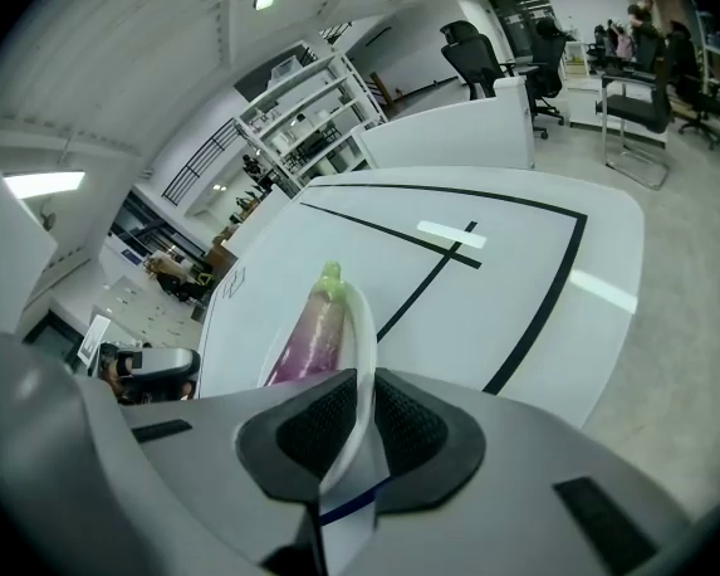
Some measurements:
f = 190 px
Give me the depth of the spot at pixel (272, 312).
23.9 cm.
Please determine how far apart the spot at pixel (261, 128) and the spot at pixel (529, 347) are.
303.6 cm.
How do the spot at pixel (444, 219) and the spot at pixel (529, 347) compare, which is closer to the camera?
The spot at pixel (529, 347).
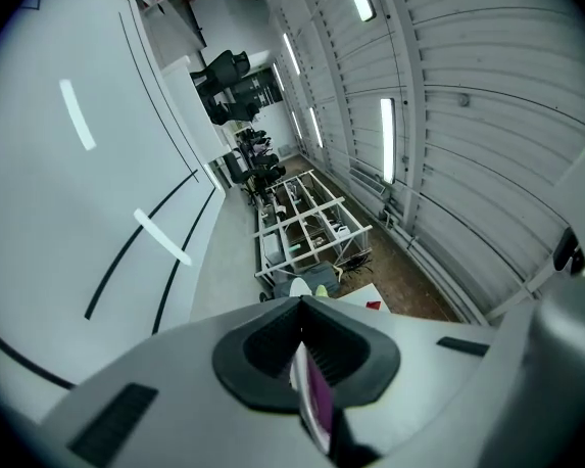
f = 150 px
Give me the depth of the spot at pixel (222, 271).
146.4 cm.
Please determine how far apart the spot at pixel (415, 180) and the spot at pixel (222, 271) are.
249.8 cm.
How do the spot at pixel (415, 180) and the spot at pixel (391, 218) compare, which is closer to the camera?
The spot at pixel (415, 180).
